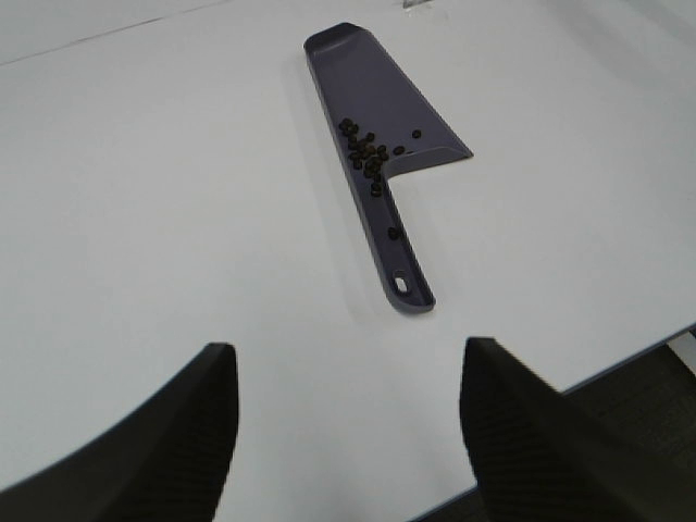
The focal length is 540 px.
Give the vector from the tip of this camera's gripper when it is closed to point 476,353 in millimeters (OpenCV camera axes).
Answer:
(26, -8, -12)

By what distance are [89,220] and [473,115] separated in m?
0.35

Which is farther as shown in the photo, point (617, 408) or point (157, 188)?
point (617, 408)

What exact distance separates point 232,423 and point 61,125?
49.9 cm

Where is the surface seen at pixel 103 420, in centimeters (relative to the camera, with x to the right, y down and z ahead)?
(-15.8, 11.9, 35.3)

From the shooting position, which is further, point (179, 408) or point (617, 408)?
point (617, 408)

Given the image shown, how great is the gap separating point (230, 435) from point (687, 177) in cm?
45.0

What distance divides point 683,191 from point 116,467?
46.9 centimetres

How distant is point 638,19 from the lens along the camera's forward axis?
56.1 centimetres

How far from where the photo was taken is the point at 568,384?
0.34 m

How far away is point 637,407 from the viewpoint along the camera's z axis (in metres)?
1.00

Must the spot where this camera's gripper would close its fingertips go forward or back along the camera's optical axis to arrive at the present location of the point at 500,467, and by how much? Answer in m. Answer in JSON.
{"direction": "back", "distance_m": 0.024}

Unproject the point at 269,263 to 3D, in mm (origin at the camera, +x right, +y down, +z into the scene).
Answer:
(-60, 21, 416)

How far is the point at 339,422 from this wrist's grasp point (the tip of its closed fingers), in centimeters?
23.7

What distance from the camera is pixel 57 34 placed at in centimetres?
60.5

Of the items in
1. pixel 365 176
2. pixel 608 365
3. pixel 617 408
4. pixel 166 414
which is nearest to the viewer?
pixel 166 414

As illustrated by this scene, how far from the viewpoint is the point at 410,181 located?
0.46 metres

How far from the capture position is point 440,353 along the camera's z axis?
362 millimetres

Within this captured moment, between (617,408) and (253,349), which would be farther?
(617,408)

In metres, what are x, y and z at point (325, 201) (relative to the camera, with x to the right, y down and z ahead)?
(-0.017, -0.030, 0.448)

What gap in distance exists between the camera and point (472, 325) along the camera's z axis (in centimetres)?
37.3

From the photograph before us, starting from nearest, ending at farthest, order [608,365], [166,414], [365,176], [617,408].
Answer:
[166,414] < [608,365] < [365,176] < [617,408]

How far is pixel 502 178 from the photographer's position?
17.71 inches

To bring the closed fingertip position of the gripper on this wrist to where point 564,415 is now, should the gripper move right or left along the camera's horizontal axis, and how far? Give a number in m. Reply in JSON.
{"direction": "right", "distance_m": 0.035}

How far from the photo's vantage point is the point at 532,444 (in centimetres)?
8.3

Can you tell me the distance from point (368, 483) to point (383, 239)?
0.18 meters

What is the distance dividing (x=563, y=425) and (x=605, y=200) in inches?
15.41
